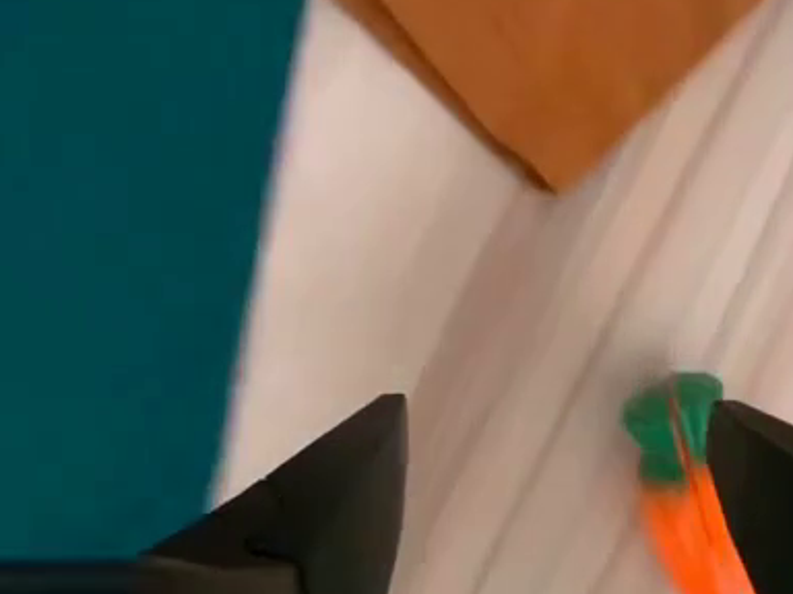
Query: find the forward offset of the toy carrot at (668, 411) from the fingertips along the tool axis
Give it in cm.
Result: 8.7 centimeters
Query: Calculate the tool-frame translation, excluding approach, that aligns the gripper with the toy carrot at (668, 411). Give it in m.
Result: 0.045 meters right / 0.045 meters down
